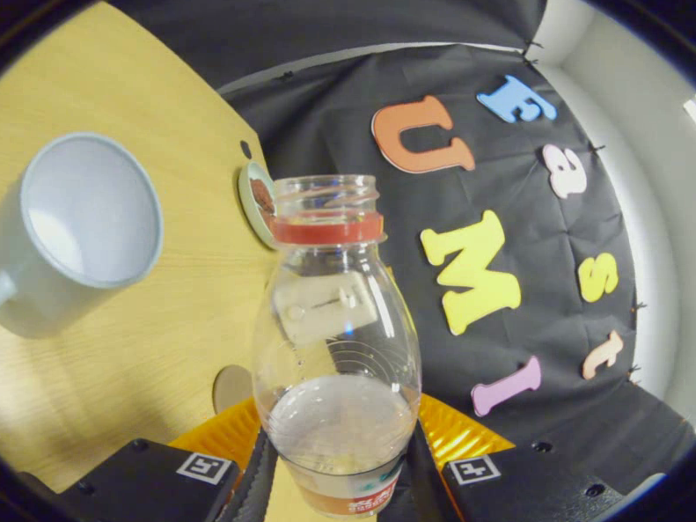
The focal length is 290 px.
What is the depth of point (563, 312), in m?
0.821
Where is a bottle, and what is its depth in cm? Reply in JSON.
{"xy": [335, 369], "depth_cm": 8.3}
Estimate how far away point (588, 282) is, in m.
0.822
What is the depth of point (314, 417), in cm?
8.4
